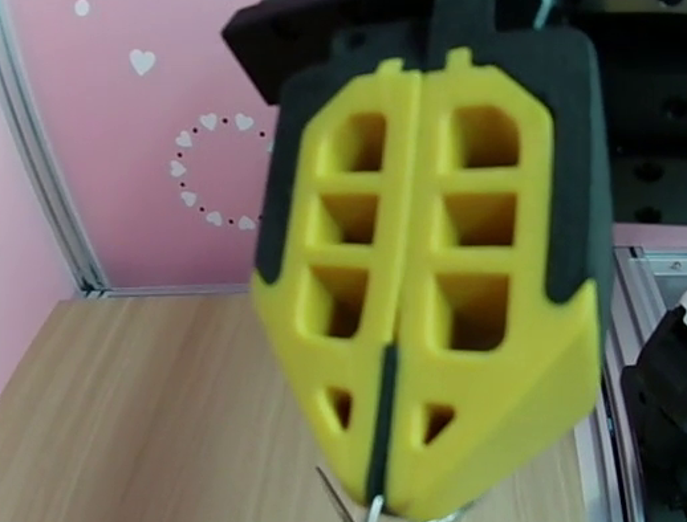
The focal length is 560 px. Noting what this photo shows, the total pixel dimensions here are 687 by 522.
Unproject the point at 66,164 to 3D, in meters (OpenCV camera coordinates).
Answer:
(-0.411, -0.148, 0.742)

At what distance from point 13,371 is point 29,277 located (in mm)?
143

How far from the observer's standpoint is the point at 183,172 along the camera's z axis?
722mm

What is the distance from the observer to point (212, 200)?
29.09 inches

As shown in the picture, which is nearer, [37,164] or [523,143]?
[523,143]

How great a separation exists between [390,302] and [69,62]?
74.2cm

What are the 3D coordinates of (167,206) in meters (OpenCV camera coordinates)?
(-0.247, -0.079, 0.756)

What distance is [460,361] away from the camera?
0.07m

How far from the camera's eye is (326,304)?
83mm

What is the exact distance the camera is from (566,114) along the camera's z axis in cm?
6.7

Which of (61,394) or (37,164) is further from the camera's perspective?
(37,164)

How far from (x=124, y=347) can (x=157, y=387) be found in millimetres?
100

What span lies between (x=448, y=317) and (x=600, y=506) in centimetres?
43.2

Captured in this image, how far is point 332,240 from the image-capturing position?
3.35 inches

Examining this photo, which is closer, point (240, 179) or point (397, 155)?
point (397, 155)

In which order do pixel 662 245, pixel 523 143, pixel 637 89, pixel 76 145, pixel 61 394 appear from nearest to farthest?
pixel 523 143
pixel 637 89
pixel 61 394
pixel 662 245
pixel 76 145

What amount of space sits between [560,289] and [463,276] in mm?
13

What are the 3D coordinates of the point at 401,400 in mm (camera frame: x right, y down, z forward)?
(7, 18, 70)

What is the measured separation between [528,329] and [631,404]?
482 mm

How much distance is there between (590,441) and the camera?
45.5 cm

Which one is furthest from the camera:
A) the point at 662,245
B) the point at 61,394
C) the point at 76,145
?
the point at 76,145

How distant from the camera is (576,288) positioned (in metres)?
0.06

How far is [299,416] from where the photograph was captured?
0.53 metres
